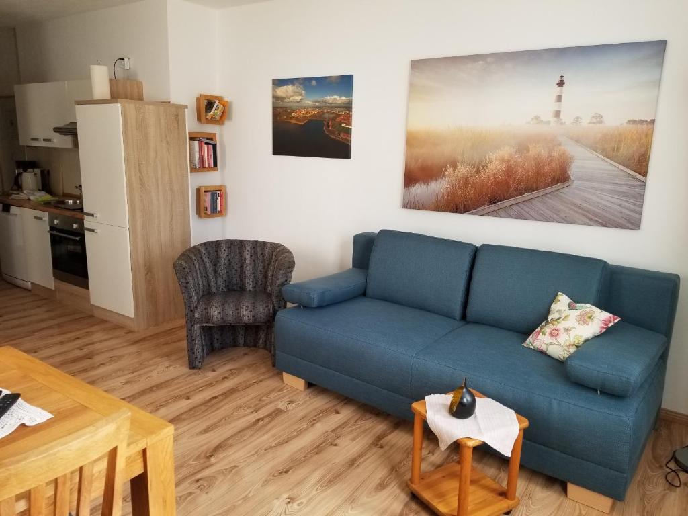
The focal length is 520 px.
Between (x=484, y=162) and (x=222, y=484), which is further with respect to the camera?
(x=484, y=162)

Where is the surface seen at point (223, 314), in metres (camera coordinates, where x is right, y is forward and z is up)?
(-0.76, 3.31, -0.36)

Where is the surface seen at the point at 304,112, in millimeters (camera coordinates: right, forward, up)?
(-305, 3990, 1109)

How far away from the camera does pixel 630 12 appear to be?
2656 millimetres

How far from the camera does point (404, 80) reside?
3455mm

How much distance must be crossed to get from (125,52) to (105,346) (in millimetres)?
2419

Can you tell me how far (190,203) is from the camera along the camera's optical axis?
4.23m

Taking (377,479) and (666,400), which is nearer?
(377,479)

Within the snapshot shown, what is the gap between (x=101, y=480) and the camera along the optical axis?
1.23 meters

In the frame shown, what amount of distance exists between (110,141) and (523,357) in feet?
10.2

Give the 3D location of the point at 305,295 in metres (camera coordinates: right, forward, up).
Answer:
(-0.23, 3.10, -0.22)

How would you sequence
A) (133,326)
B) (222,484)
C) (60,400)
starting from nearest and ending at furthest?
(60,400)
(222,484)
(133,326)

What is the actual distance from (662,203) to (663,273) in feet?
1.20

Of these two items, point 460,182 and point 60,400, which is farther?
point 460,182

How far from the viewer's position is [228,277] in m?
3.68

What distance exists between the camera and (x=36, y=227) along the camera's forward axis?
15.4 feet

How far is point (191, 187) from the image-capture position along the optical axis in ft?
14.5

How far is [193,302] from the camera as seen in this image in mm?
3312

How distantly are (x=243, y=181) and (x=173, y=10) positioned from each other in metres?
1.40

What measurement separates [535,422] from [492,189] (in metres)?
1.49

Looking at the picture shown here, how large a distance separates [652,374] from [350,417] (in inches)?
58.9

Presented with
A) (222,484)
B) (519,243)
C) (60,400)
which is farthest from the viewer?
(519,243)

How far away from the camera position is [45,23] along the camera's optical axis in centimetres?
501
